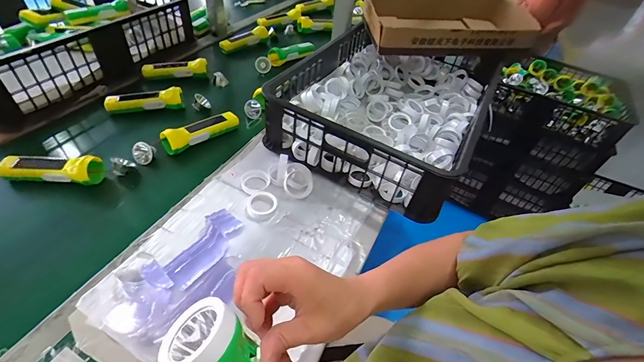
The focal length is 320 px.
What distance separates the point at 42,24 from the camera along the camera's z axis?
0.892 metres

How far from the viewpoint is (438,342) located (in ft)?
0.841

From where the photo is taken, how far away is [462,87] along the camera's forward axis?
927 millimetres

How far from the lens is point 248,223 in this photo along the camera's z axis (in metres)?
0.566

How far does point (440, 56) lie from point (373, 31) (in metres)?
0.221

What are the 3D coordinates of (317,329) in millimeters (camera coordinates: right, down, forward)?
(-4, 118, 255)

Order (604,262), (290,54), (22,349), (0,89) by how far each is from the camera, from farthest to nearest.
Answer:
(290,54), (0,89), (22,349), (604,262)

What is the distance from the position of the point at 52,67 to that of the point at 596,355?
3.191 feet

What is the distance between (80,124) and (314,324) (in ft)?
2.512

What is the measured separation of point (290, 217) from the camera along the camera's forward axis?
582 mm

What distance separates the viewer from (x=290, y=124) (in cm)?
66.8

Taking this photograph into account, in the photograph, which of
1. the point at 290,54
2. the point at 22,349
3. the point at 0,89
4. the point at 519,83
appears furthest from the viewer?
the point at 519,83

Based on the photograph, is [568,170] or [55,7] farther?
[568,170]

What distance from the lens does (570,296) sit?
0.693 feet

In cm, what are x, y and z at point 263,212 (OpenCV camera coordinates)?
(-10.6, 5.6, 57.2)

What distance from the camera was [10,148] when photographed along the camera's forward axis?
0.663m

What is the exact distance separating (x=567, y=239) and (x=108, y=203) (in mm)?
703

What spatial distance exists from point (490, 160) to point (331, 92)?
1100mm

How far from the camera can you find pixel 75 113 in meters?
0.735

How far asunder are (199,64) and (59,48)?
0.977ft

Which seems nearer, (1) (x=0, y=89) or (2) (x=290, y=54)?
(1) (x=0, y=89)

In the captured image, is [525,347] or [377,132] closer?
[525,347]

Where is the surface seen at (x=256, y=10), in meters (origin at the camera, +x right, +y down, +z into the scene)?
(-0.274, -0.711, 1.331)
